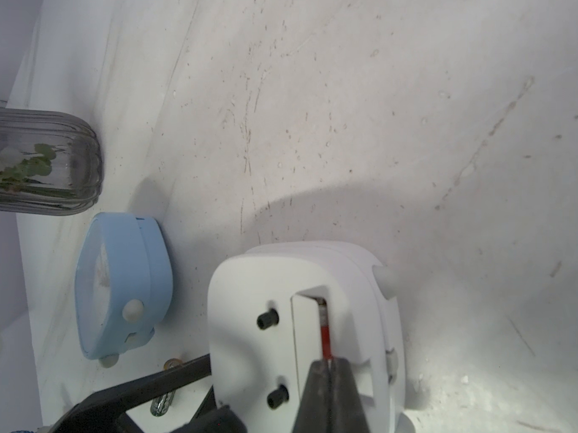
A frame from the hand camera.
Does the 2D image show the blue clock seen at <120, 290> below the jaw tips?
no
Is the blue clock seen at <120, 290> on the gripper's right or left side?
left
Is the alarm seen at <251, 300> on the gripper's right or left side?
left
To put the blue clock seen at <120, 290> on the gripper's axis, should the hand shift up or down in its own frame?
down
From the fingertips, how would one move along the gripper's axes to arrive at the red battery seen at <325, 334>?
left: 0.002 meters; up: 0.006 meters; forward: 0.010 meters
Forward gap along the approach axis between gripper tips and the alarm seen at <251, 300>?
0.031 meters
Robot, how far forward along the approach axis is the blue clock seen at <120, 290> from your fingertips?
0.084 meters
